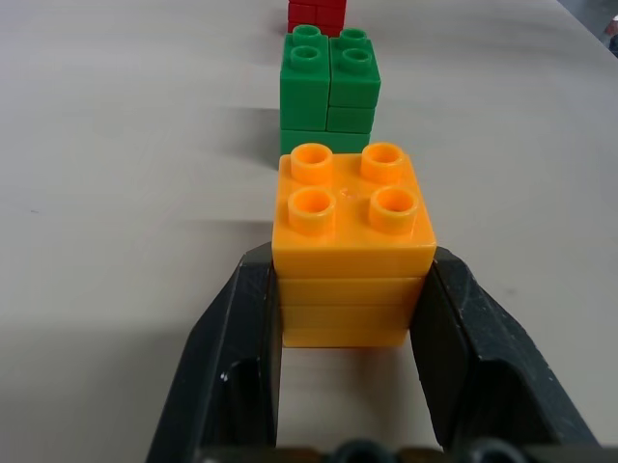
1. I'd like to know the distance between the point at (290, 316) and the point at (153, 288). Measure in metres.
0.04 m.
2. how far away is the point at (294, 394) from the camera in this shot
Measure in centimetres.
8 cm.
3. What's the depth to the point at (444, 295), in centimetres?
7 cm.
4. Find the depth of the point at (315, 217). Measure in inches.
3 in.
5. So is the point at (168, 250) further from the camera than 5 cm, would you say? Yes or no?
Yes.
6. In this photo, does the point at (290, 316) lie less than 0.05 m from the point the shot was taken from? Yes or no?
No.
